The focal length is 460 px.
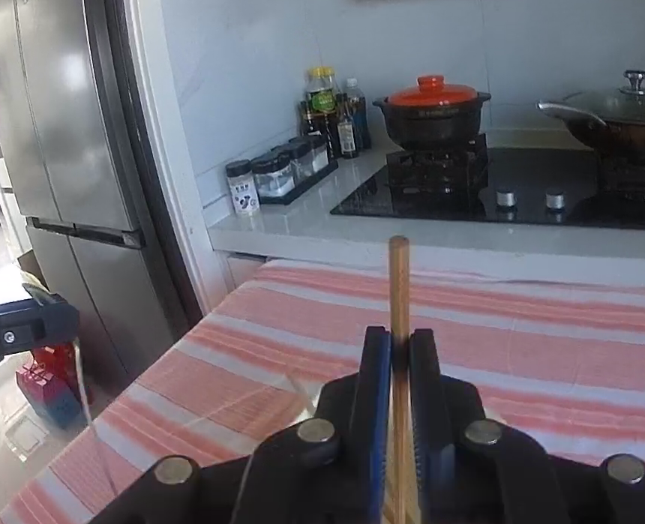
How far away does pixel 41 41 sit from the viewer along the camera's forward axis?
911 mm

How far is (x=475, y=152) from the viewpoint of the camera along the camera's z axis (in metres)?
0.919

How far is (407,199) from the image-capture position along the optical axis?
882 millimetres

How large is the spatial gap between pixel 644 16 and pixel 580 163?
41.4cm

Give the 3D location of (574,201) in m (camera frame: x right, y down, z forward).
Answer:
(0.450, -0.104, 0.732)

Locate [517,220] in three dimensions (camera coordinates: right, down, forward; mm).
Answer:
(324, -67, 716)

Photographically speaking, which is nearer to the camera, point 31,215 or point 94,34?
point 94,34

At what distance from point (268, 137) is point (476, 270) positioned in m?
0.640

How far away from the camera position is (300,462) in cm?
7.3

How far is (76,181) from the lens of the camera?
1065mm

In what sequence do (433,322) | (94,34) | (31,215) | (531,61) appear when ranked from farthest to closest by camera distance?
(31,215)
(531,61)
(94,34)
(433,322)

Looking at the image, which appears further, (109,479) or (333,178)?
(333,178)

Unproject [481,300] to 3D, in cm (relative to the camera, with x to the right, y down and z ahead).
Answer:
(22.9, 5.8, 63.9)

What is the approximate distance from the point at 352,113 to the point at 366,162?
151 mm

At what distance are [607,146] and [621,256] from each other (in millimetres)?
239

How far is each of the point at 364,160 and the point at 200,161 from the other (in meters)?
0.438

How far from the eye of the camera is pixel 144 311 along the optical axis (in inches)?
45.61

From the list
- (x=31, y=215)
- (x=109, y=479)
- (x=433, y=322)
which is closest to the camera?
(x=109, y=479)

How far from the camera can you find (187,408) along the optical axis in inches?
22.03

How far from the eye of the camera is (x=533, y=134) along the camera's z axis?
1056 mm

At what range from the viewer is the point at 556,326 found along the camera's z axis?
21.67 inches

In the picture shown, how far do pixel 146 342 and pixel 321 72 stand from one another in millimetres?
897
